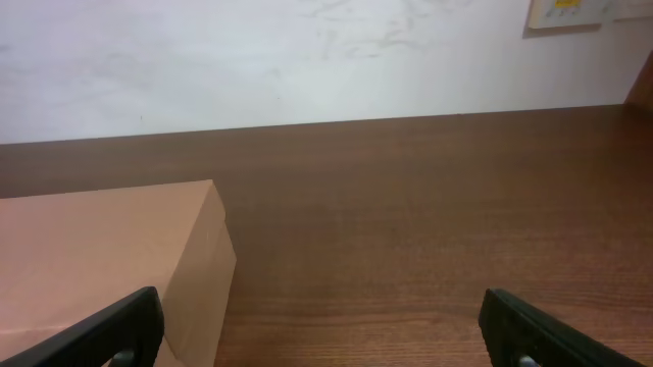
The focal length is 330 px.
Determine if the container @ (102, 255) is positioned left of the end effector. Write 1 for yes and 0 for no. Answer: 1
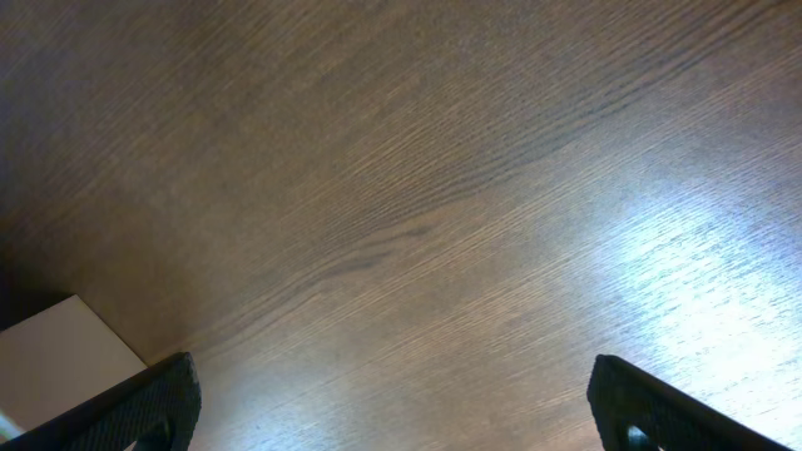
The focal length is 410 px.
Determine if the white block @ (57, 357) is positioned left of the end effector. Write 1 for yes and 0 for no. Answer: 1
